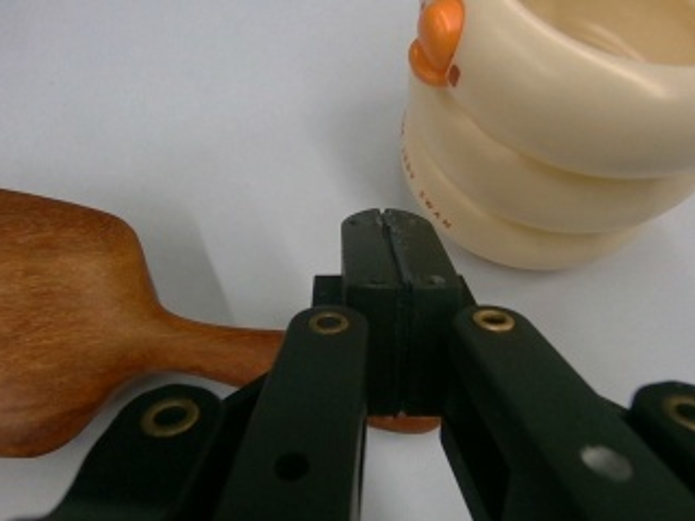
- point <424, 53> → the cup near <585, 120> length: 4.5cm
- the cup near <585, 120>/the hairbrush near <9, 315> farther from lens: the hairbrush
- point <424, 53> z distance from camera: 12.5cm
- depth reading for point <7, 291>: 14.3cm
- camera range to point <103, 24>: 24.0cm
- distance camera to point <507, 296>: 18.6cm
